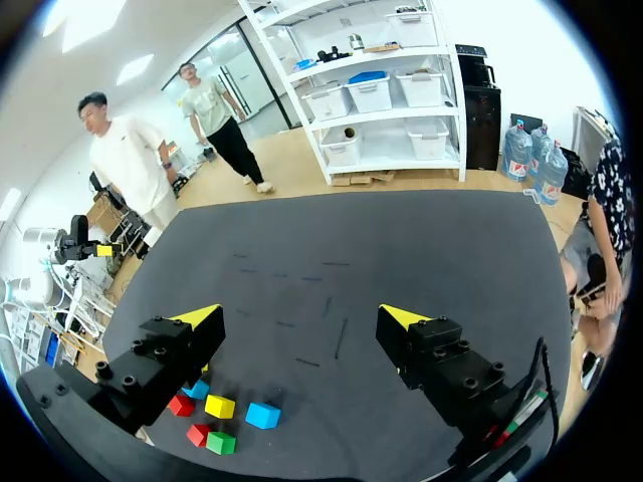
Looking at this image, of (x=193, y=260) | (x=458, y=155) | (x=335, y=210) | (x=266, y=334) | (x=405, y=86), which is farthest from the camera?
(x=458, y=155)

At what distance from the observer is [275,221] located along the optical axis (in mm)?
480

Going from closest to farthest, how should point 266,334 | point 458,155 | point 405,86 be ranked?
point 266,334
point 405,86
point 458,155

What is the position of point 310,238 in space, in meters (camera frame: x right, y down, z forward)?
(0.005, 0.008, 0.401)

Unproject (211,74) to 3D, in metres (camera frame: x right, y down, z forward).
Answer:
(-1.686, -2.789, 2.641)

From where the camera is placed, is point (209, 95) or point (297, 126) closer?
point (209, 95)

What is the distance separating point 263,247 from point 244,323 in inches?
6.58

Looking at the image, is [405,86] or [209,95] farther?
[209,95]

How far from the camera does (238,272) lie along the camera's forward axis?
416 mm

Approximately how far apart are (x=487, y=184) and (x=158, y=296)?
187.9 centimetres

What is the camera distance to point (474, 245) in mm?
255

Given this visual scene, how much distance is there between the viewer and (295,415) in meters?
0.20

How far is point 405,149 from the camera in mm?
1411

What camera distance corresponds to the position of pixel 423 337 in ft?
0.20

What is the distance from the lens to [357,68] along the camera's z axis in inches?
48.57

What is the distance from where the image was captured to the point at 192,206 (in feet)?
8.88

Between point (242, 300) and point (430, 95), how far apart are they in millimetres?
1412

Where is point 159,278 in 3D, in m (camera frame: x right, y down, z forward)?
(-0.458, 0.137, 0.527)

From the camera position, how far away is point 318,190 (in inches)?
69.74

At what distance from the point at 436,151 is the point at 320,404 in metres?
1.51

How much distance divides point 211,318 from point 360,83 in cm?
139.4

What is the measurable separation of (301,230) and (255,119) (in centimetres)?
360.1

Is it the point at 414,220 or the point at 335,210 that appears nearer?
the point at 414,220
